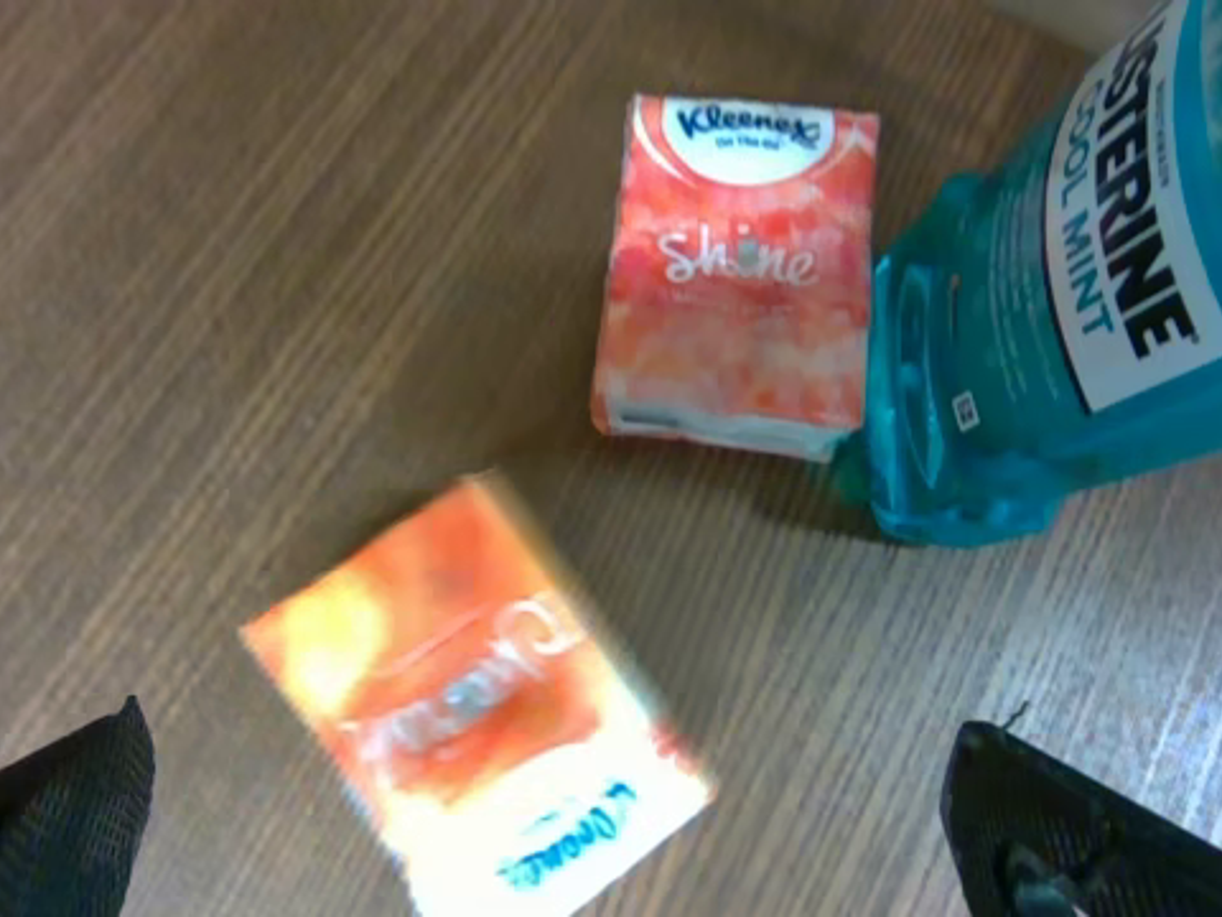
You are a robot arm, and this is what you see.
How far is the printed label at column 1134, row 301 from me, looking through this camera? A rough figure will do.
11cm
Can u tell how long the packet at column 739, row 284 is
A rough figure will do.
7cm
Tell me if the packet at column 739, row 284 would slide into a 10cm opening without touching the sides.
yes
